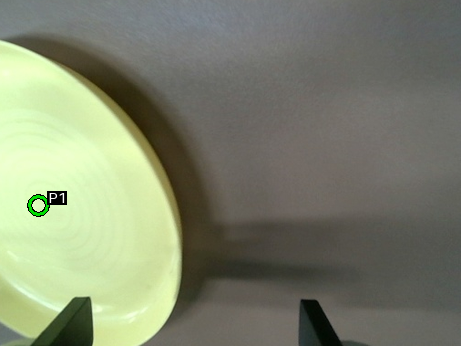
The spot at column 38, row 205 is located 10.6 centimeters from the end effector's fingertips.
